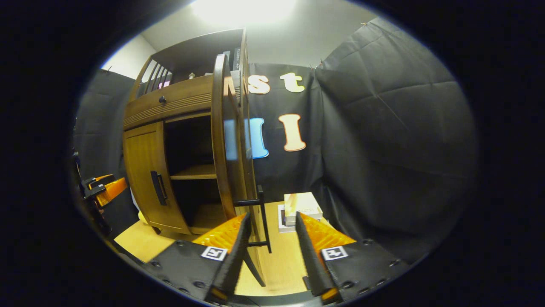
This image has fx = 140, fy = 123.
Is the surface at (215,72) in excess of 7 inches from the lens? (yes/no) no
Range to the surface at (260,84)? 40.4 inches
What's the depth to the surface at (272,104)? 40.0 inches
